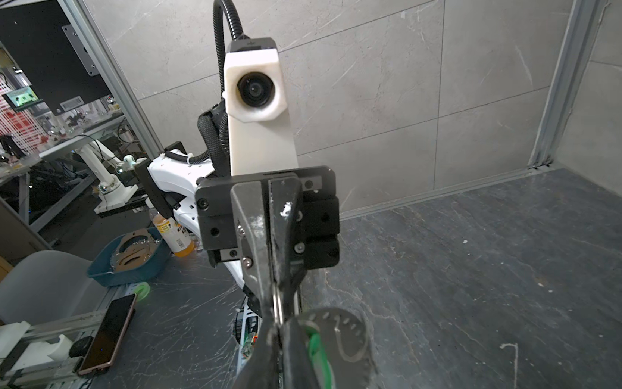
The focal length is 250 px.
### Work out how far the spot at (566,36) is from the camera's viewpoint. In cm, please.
approx. 62.7 centimetres

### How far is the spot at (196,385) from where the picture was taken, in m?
approx. 0.461 metres

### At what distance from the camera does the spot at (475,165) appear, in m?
approx. 0.793 metres

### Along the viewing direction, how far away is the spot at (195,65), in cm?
approx. 54.0 centimetres

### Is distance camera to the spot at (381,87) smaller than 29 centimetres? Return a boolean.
false

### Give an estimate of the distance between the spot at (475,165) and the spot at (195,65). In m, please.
approx. 0.808 metres

